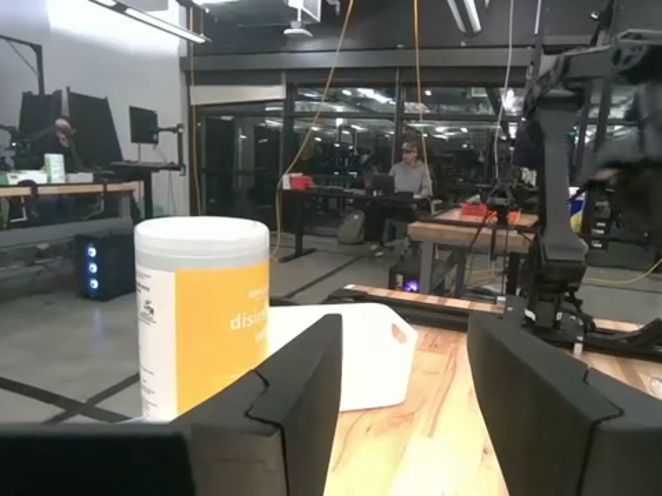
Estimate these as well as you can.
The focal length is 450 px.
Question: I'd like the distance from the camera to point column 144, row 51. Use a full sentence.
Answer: Point column 144, row 51 has a depth from the camera of 495.0 centimetres.

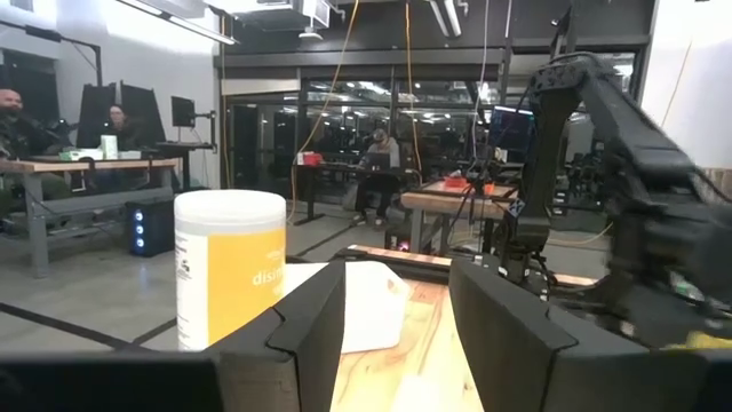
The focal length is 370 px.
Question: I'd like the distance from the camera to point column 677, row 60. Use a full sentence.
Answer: Point column 677, row 60 has a depth from the camera of 388.6 centimetres.

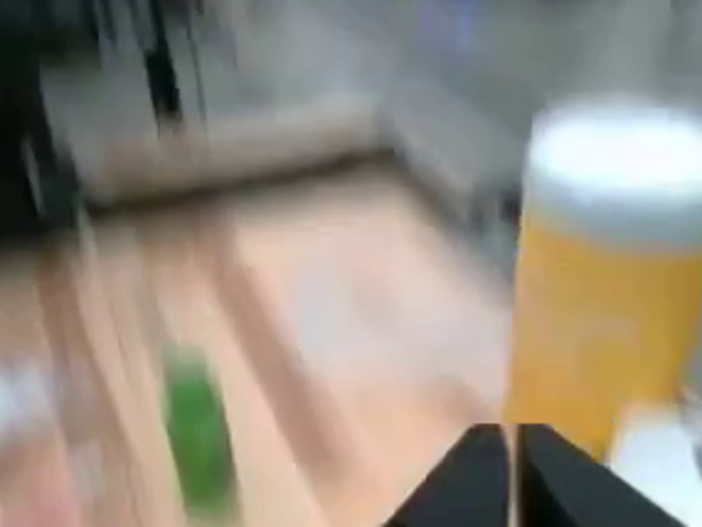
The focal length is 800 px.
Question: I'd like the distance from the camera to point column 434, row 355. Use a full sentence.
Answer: Point column 434, row 355 has a depth from the camera of 58.6 centimetres.

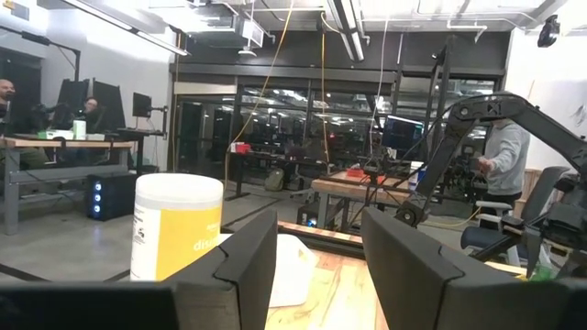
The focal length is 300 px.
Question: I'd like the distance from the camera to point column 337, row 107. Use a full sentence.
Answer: Point column 337, row 107 has a depth from the camera of 478.2 centimetres.

